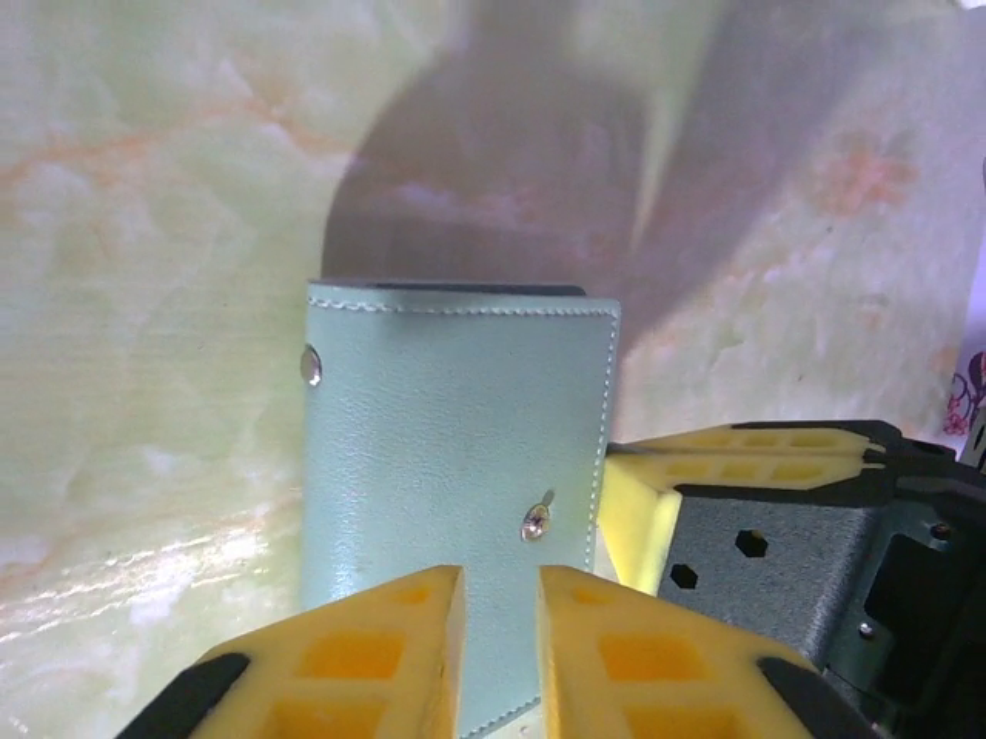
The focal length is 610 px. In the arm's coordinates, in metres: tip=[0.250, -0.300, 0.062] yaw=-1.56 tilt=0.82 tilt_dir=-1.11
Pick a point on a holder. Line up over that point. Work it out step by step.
Holder: pixel (447, 447)
Where the gripper would land: (396, 503)
Error right in the picture ~ 0.011 m
Error up in the picture ~ 0.009 m
Picture right, in the arm's axes = (cos(yaw), sin(yaw)) = (cos(-1.56), sin(-1.56)) = (0.011, -1.000)
Picture up, in the arm's axes = (-sin(yaw), cos(yaw)) = (1.000, 0.011)
Move = error right * picture right + error up * picture up = 0.011 * (0.011, -1.000) + 0.009 * (1.000, 0.011) = (0.009, -0.011) m
Goal = tip + move = (0.250, -0.300) + (0.009, -0.011) = (0.259, -0.311) m
Length of the move = sqrt(0.009**2 + (-0.011)**2) = 0.014 m
Lined up to begin with (within 0.02 m)? 0.014 < 0.02, so yes
